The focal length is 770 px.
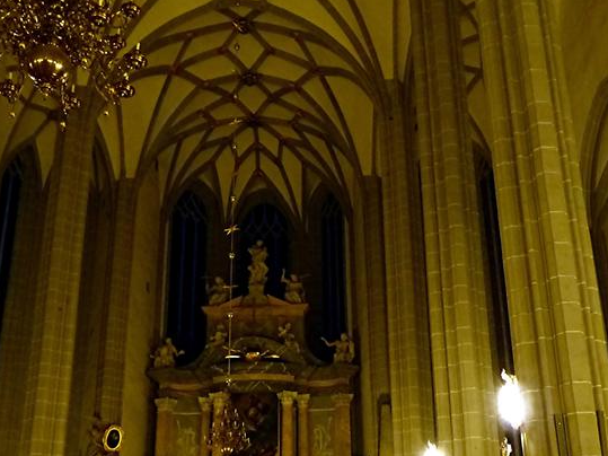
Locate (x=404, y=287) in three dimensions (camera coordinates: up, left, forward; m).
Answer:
(-1.24, -2.11, 15.92)

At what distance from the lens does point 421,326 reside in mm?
15775

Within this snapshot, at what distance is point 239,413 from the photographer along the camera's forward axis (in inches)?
840

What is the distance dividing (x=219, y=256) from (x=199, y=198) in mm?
2189

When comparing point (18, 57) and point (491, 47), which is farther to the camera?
point (491, 47)

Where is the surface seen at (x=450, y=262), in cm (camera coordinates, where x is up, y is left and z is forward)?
(-52, -223, 1151)

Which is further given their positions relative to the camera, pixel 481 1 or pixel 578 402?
pixel 481 1

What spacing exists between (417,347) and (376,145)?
24.7 ft

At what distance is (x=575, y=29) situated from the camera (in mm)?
16050

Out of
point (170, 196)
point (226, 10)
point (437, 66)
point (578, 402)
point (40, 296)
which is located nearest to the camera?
point (578, 402)

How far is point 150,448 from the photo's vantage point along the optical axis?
2171 centimetres

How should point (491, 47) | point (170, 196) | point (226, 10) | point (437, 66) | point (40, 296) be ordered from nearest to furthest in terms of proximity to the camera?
point (491, 47) → point (437, 66) → point (40, 296) → point (226, 10) → point (170, 196)

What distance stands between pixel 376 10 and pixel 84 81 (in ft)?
23.0

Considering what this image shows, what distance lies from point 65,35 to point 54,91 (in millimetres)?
613

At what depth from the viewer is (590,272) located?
727 centimetres

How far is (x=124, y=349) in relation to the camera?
19.9 meters

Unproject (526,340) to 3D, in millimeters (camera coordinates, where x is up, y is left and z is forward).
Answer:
(-1085, -2153, 7231)

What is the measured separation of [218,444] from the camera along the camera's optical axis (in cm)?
1883

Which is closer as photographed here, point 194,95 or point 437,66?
point 437,66

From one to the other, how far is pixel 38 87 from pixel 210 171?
1793 centimetres

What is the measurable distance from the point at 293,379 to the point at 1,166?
9.45 m

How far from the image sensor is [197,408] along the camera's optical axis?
21983mm

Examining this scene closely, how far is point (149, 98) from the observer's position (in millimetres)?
21475
